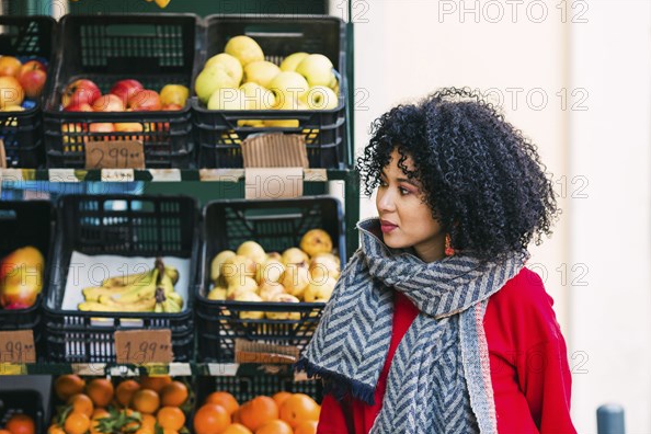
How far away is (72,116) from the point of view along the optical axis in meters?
2.69

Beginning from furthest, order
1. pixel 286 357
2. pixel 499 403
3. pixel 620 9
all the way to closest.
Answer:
pixel 620 9 → pixel 286 357 → pixel 499 403

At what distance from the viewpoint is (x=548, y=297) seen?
6.59ft

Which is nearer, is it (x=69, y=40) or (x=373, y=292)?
(x=373, y=292)

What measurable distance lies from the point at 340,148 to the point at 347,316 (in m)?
0.76

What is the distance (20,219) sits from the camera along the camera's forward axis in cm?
312

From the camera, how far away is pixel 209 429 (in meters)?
2.93

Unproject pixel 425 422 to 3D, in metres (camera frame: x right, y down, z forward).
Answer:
(0.19, 0.40, 1.97)

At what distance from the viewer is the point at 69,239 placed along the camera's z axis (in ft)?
10.1

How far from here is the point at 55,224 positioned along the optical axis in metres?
3.04

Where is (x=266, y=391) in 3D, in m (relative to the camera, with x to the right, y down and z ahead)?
(-0.19, 0.56, 3.29)

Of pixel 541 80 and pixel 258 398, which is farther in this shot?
pixel 541 80

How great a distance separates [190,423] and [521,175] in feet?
4.93

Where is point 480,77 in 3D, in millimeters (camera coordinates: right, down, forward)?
(590, -532, 3874)

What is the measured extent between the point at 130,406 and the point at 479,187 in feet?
5.29

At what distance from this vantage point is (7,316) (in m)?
2.78

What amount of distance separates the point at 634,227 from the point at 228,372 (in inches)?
70.0

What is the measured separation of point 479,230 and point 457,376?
28 cm

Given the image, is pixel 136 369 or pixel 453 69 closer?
pixel 136 369

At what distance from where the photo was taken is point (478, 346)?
1947mm

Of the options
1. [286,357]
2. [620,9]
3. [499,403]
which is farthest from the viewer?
[620,9]

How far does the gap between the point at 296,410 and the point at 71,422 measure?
0.66m

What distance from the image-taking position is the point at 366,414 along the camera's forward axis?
206cm
